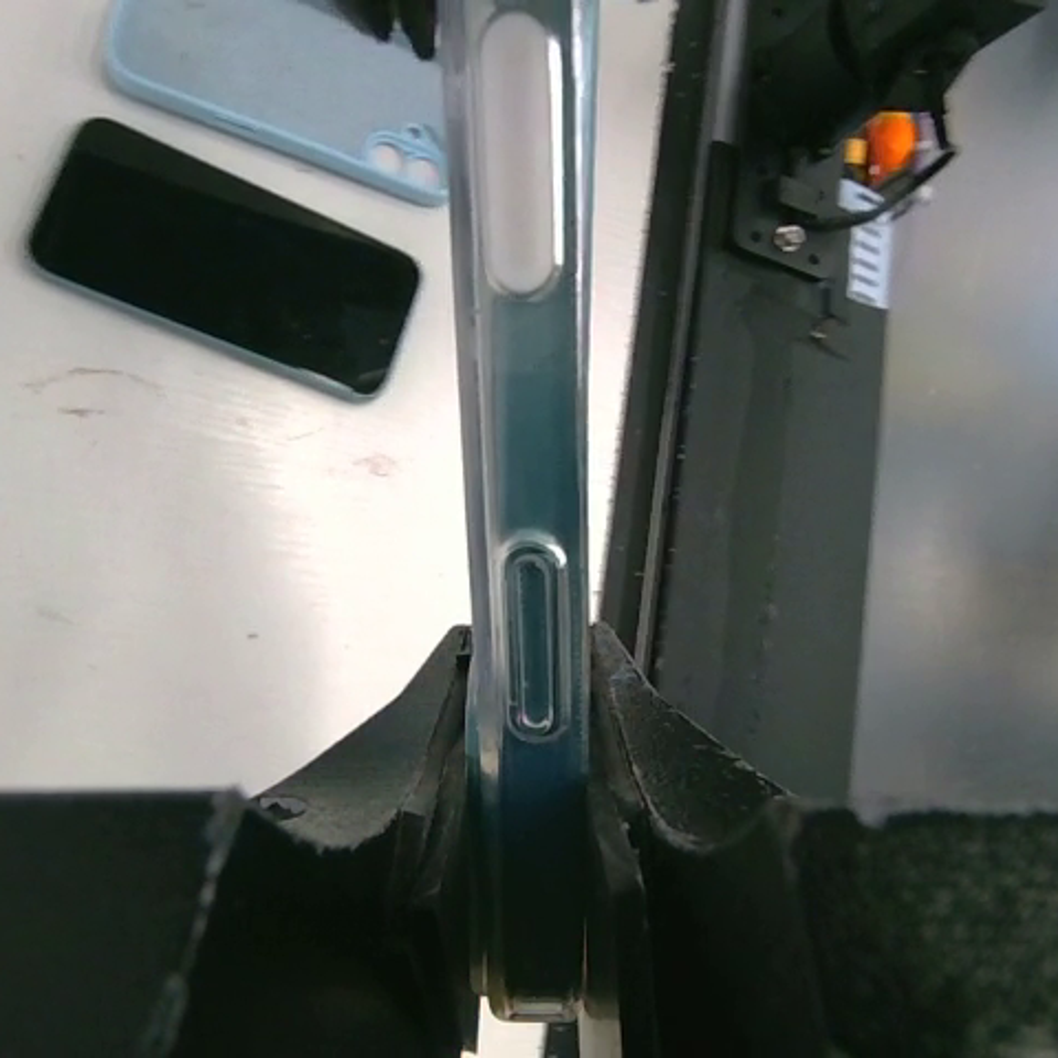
Turning the camera which way, left or right, would succeed in moving the phone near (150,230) toward the centre of the frame?
Answer:
left
Sweeping your eyes across from the right edge, would the blue case near (278,76) be seen before or after the midpoint?
Answer:
after
Which direction, left or right, would you tug the phone to get it farther from the middle of the image?
Answer:
left
